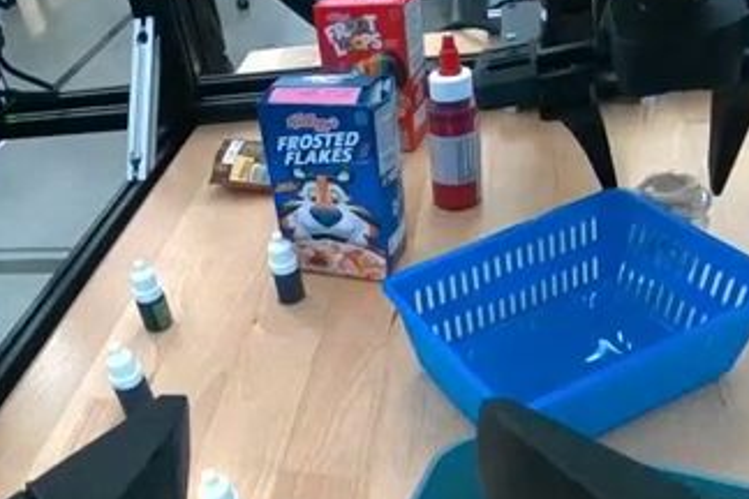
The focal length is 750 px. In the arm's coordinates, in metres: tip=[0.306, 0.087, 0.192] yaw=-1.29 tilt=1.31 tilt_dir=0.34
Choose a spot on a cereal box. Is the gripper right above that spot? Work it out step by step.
Cereal box: at (329, 112)
Where the gripper would land: below the image
Gap right in the image ≈ 0.004 m
Gap up in the image ≈ 0.330 m
Image right, in the arm's axes = (cos(yaw), sin(yaw)) = (cos(-1.29), sin(-1.29)) = (0.277, -0.961)
Image up, in the arm's axes = (-sin(yaw), cos(yaw)) = (0.961, 0.277)
Move = gap right × image right + gap up × image up = 0.004 × (0.277, -0.961) + 0.330 × (0.961, 0.277) = (0.318, 0.088) m
Goal = tip + move = (0.306, 0.087) + (0.318, 0.088) = (0.624, 0.175) m
Length of the move = √(0.318² + 0.088²) = 0.330 m
Lined up (within 0.02 m)? 0.330 ≥ 0.02, so no
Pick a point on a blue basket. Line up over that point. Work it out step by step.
Blue basket: at (586, 315)
Where the gripper would land: below the image
Gap right in the image ≈ 0.126 m
Gap up in the image ≈ 0.260 m
Image right, in the arm's axes = (cos(yaw), sin(yaw)) = (cos(-1.29), sin(-1.29)) = (0.277, -0.961)
Image up, in the arm's axes = (-sin(yaw), cos(yaw)) = (0.961, 0.277)
Move = gap right × image right + gap up × image up = 0.126 × (0.277, -0.961) + 0.260 × (0.961, 0.277) = (0.285, -0.049) m
Goal = tip + move = (0.306, 0.087) + (0.285, -0.049) = (0.591, 0.038) m
Length of the move = √(0.285² + (-0.049)²) = 0.289 m
Lined up already (within 0.02 m)? 0.289 ≥ 0.02, so no
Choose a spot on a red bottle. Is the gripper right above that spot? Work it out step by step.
Red bottle: at (451, 86)
Where the gripper would land: below the image
Gap right in the image ≈ 0.083 m
Gap up in the image ≈ 0.391 m
Image right, in the arm's axes = (cos(yaw), sin(yaw)) = (cos(-1.29), sin(-1.29)) = (0.277, -0.961)
Image up, in the arm's axes = (-sin(yaw), cos(yaw)) = (0.961, 0.277)
Move = gap right × image right + gap up × image up = 0.083 × (0.277, -0.961) + 0.391 × (0.961, 0.277) = (0.399, 0.029) m
Goal = tip + move = (0.306, 0.087) + (0.399, 0.029) = (0.705, 0.116) m
Length of the move = √(0.399² + 0.029²) = 0.400 m
Lined up (within 0.02 m)? 0.400 ≥ 0.02, so no
